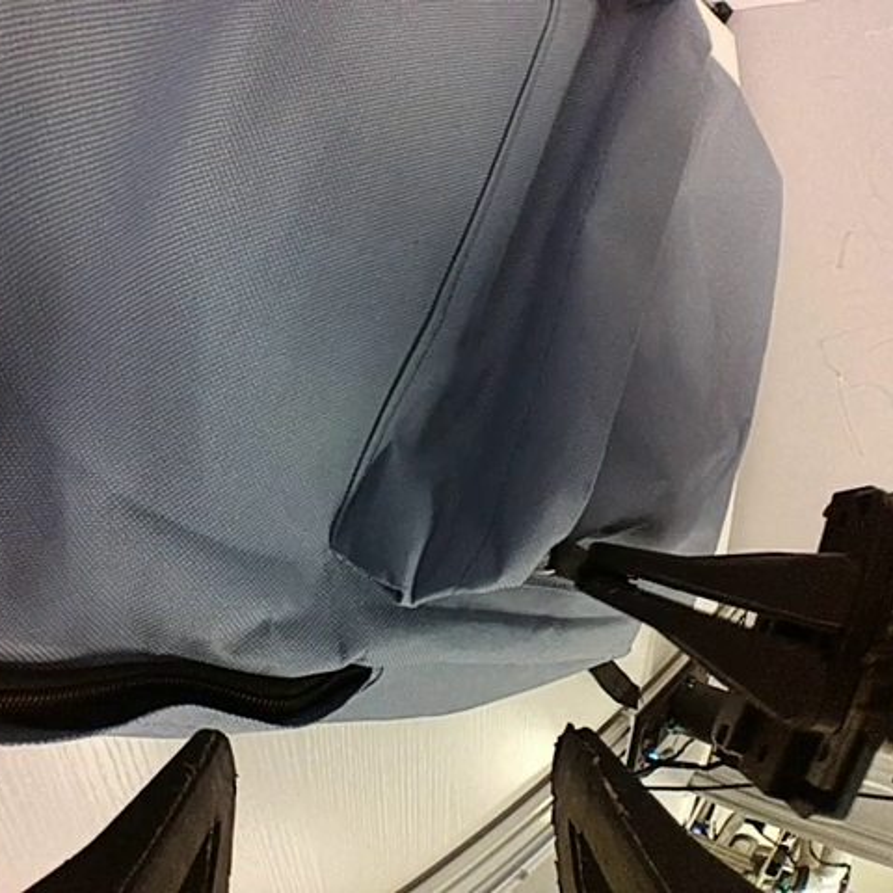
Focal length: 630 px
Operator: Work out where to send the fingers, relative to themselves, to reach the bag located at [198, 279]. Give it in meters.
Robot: The fingertips need to go 0.043 m to the left, 0.063 m up and 0.062 m forward.
